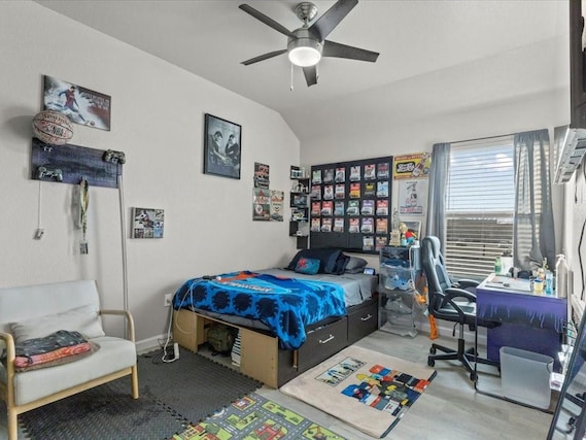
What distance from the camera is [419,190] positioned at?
3.92 m

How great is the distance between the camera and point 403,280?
3708 millimetres

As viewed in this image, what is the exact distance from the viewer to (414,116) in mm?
3906

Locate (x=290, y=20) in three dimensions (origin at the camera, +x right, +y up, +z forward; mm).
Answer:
(-20, 1607, 2513)

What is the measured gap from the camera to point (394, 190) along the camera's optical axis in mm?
4120

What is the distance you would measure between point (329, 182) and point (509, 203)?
2.24 metres

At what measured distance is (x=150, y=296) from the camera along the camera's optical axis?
314 centimetres

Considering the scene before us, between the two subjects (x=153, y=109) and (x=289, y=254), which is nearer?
(x=153, y=109)

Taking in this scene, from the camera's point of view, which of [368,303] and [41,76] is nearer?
[41,76]

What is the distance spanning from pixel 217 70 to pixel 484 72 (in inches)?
107

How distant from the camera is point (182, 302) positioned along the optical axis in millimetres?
3130

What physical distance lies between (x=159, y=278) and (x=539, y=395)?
3.32m

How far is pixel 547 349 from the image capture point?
264cm

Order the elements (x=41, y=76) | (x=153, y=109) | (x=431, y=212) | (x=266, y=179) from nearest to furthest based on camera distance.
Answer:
(x=41, y=76)
(x=153, y=109)
(x=431, y=212)
(x=266, y=179)

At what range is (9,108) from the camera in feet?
7.50

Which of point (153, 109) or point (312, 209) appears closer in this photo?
point (153, 109)

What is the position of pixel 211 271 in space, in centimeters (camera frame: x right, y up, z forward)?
(-97, -61, 370)

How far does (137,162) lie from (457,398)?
3407mm

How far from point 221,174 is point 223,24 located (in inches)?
64.9

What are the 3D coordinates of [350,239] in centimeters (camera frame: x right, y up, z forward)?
(82, -28, 447)

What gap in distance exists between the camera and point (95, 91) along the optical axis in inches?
107

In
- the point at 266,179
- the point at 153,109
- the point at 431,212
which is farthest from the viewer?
the point at 266,179

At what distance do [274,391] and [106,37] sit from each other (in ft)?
11.0
